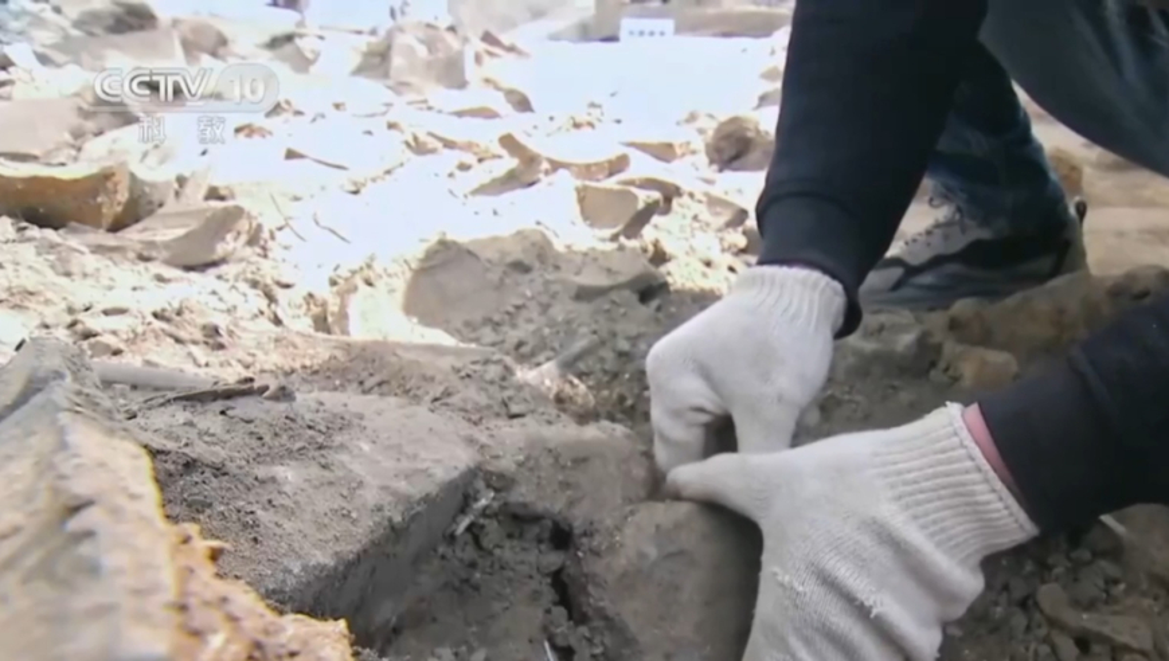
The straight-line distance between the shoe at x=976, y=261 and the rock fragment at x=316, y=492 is 73.0 centimetres.
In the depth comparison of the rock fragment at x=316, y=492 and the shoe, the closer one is the rock fragment.
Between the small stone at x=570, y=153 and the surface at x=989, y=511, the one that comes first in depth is the surface at x=989, y=511.
